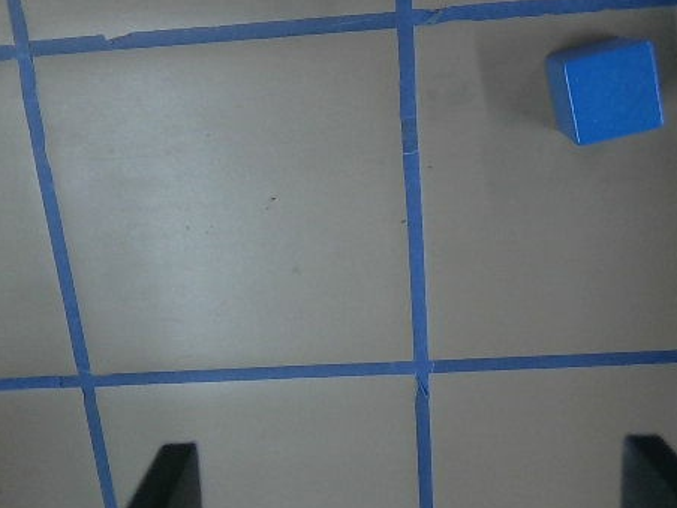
to get to the blue block at x=602, y=84, which way does the gripper go and how far on each axis
Options: 12.3 centimetres to the right / 10.1 centimetres down / 23.8 centimetres forward | 12.3 centimetres to the right / 10.1 centimetres up / 23.8 centimetres forward | 12.3 centimetres to the left / 10.1 centimetres down / 23.8 centimetres forward | 12.3 centimetres to the left / 10.1 centimetres up / 23.8 centimetres forward
Answer:
12.3 centimetres to the right / 10.1 centimetres up / 23.8 centimetres forward
